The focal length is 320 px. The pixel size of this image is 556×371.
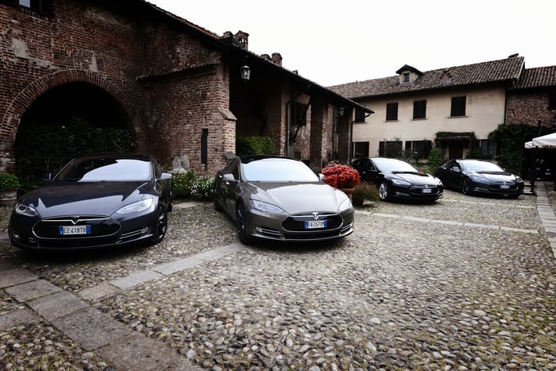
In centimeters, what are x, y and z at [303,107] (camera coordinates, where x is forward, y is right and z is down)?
(1650, 128, -399)

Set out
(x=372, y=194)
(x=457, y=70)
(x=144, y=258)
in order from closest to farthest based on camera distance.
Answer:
(x=144, y=258), (x=372, y=194), (x=457, y=70)

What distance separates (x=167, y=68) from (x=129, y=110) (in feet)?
6.95

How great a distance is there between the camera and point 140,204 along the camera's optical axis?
14.4 ft

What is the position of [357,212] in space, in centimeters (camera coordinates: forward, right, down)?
(812, 201, 68)

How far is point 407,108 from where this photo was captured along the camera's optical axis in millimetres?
25625

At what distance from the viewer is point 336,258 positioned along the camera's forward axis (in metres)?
4.44

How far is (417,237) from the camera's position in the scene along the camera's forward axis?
5.73 m

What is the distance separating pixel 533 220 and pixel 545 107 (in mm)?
17924

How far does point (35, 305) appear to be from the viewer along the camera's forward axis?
2949 millimetres

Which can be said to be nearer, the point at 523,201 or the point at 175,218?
the point at 175,218

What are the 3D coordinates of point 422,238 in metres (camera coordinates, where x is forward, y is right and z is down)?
(5.62, 2.52, 0.93)

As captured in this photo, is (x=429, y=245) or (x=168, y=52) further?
(x=168, y=52)

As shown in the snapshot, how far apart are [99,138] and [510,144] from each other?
23332mm

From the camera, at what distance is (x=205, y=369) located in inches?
83.7

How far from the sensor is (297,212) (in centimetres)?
458

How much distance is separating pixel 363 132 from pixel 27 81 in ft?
78.7

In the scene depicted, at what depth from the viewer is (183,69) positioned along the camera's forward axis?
10.8m

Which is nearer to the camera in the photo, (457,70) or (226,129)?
(226,129)

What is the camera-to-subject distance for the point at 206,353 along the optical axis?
2283mm

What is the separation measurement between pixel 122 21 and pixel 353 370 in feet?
43.2

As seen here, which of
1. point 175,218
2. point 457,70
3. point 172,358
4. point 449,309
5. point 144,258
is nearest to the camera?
point 172,358

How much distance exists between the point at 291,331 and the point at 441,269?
2.46 m
